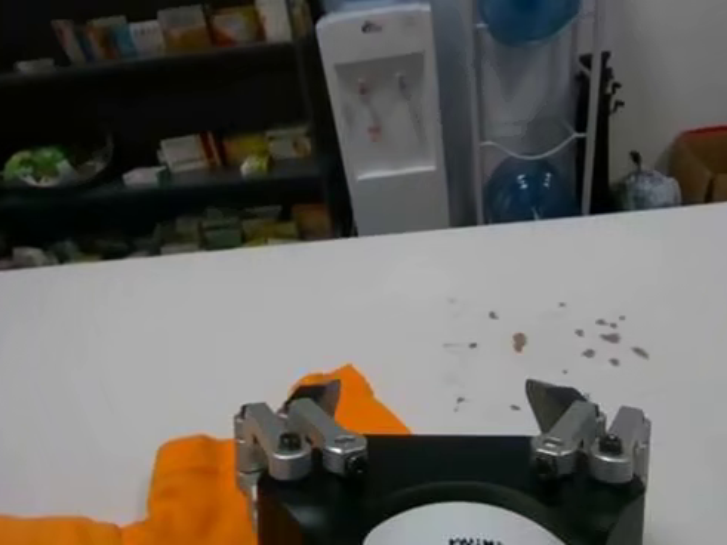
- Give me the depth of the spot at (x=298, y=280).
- around 40.5 cm
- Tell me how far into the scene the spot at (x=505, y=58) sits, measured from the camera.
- around 157.5 cm
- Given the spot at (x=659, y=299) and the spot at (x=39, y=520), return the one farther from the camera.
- the spot at (x=659, y=299)
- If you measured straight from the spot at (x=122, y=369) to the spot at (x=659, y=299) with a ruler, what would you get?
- around 36.8 cm
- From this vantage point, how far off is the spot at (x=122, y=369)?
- around 35.1 cm
